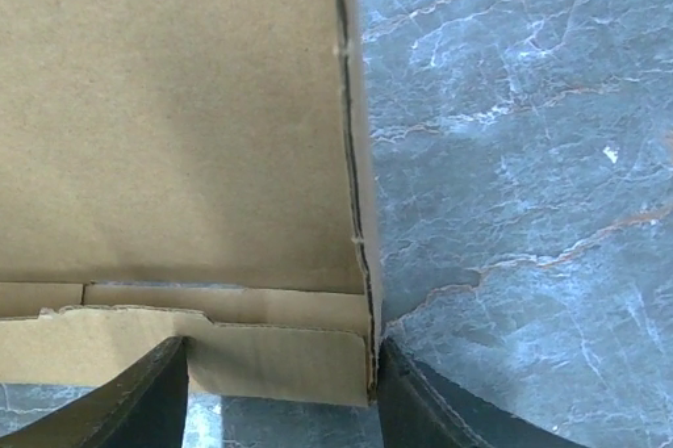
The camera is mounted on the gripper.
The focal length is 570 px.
### Please report the left/right offset of the cardboard strip @ (74,347) from the gripper. Answer in mm.
left: 58

### In the left-right direction, how far is the box @ (50,154) from the fingers? Answer in mm.
left: 48

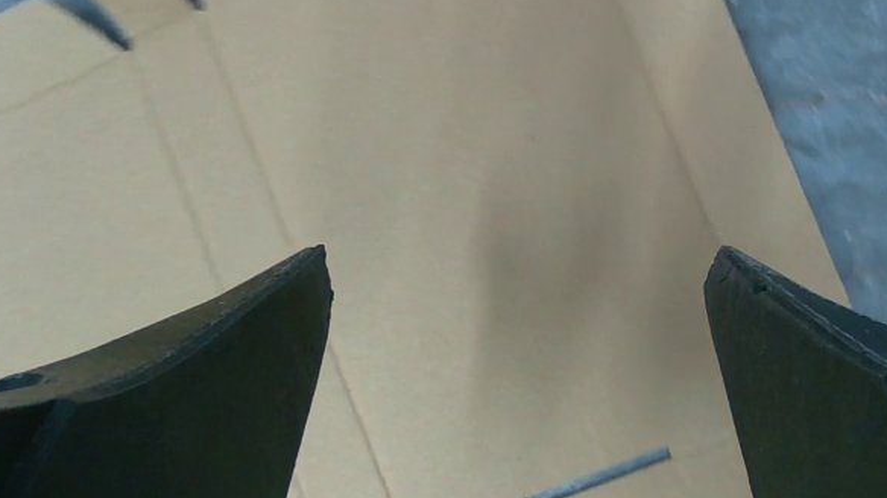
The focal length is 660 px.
### Please report the left/right offset of the box @ (448,94) from the gripper. Answer in mm.
left: 23

